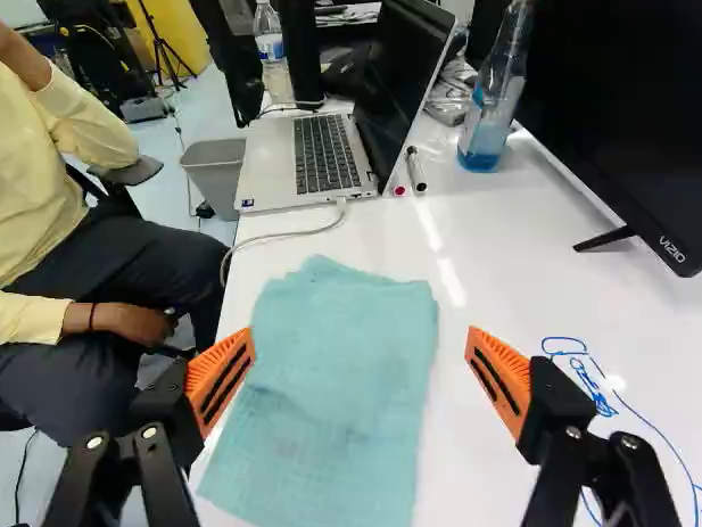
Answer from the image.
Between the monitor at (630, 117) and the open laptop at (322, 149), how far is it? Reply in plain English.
The real-world distance between the open laptop at (322, 149) and the monitor at (630, 117) is approximately 16.8 inches.

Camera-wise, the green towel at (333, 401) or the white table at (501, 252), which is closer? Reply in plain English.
Between the green towel at (333, 401) and the white table at (501, 252), the one that comes first in depth is the green towel.

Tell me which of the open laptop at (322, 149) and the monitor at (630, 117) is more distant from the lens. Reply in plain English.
Between the open laptop at (322, 149) and the monitor at (630, 117), the greater distance from the camera belongs to the open laptop.

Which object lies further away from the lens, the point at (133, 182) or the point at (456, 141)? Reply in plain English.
Between the point at (133, 182) and the point at (456, 141), the greater distance from the camera belongs to the point at (133, 182).

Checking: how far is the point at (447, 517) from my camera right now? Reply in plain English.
The camera sees the point at (447, 517) at a depth of 7.2 inches.

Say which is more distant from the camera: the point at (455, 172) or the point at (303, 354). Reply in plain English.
Between the point at (455, 172) and the point at (303, 354), the object deeper in the scene is the point at (455, 172).

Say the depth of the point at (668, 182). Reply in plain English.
Seen from the camera, the point at (668, 182) lies at a depth of 10.3 inches.

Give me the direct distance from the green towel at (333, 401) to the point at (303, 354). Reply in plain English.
The vector from the green towel at (333, 401) to the point at (303, 354) has a length of 2.0 inches.

